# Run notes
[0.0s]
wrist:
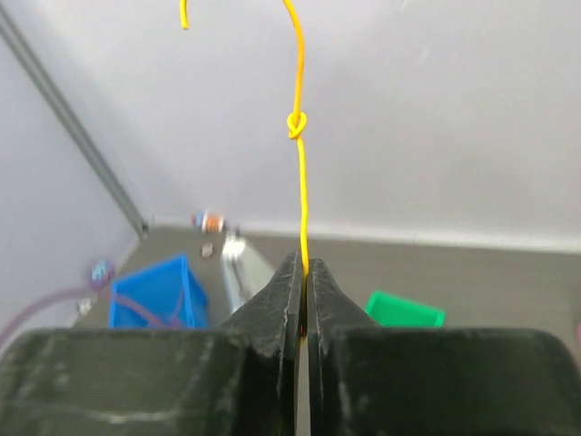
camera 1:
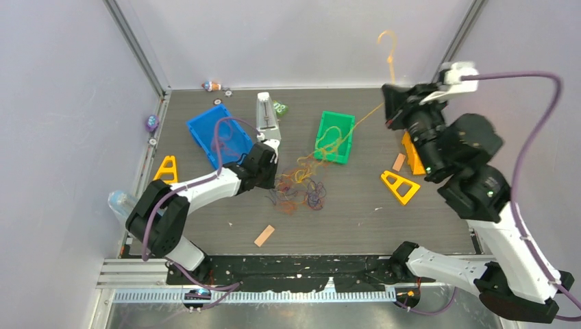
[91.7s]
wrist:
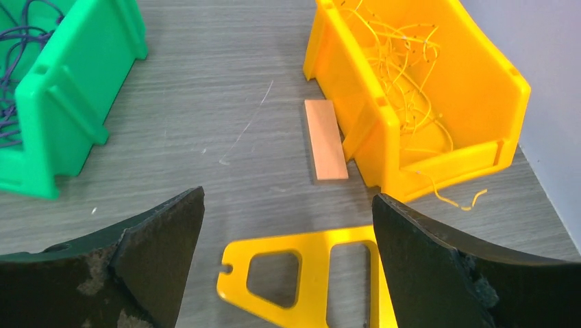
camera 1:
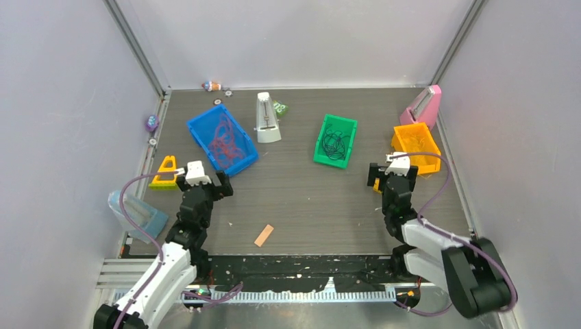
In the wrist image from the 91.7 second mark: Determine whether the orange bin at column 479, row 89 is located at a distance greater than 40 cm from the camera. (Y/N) N
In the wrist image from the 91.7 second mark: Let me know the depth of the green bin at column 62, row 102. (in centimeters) About 17.1 cm
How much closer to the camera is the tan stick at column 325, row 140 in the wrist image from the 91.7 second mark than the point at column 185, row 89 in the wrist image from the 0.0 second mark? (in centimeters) 53.1 cm
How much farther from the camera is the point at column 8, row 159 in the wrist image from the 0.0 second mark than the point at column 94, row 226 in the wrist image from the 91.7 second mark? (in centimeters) 60.4 cm
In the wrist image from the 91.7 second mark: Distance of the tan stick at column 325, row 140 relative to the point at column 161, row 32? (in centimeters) About 19.5 cm
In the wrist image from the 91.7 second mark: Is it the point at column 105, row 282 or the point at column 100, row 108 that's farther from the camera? The point at column 100, row 108
